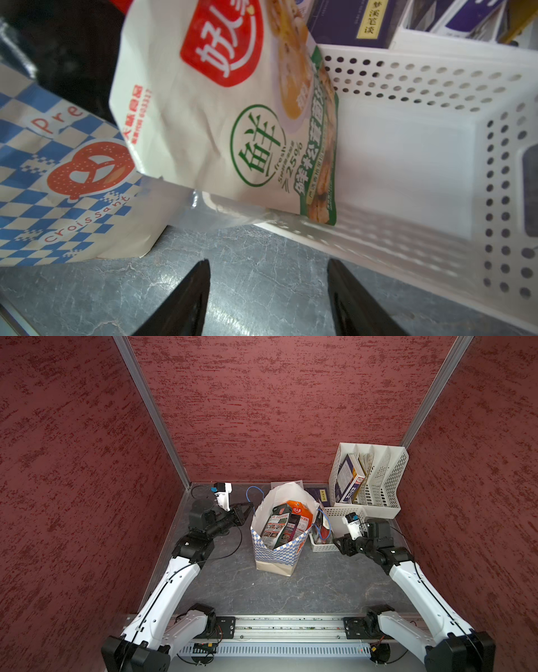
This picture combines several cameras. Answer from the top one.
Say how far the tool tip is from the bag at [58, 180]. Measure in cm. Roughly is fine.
14 cm

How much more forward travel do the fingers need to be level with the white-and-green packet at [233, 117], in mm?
34 mm

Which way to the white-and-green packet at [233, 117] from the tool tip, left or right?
left

